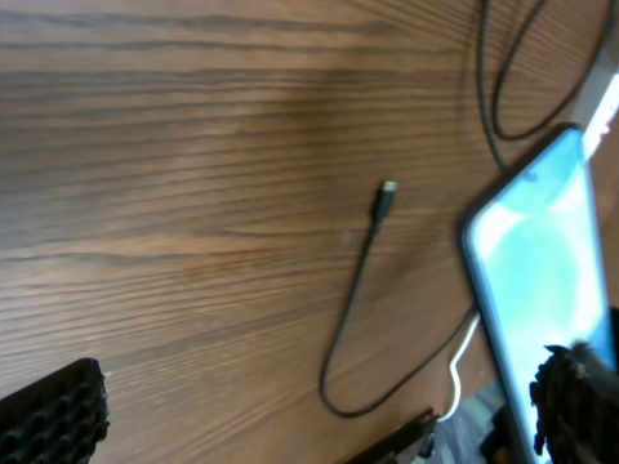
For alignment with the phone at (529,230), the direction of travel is right.
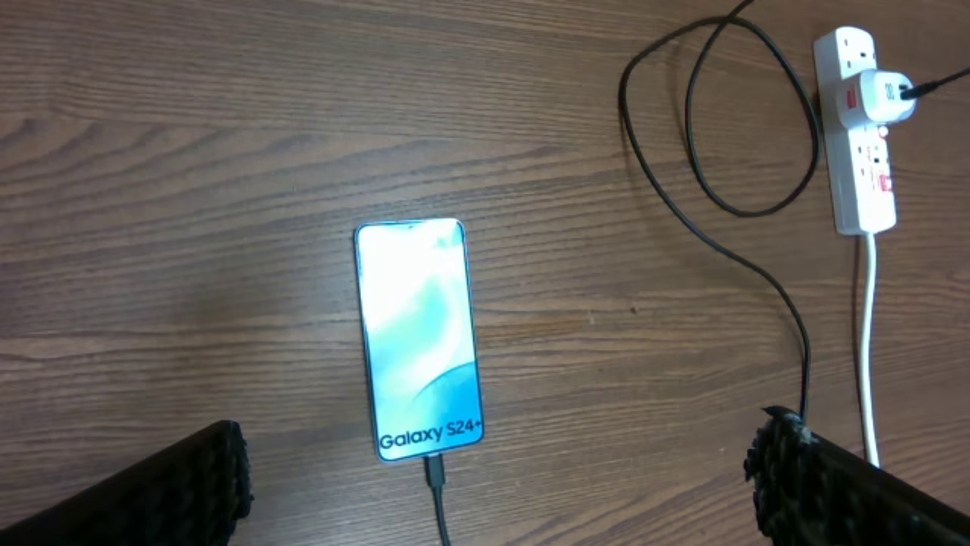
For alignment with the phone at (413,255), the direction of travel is left.
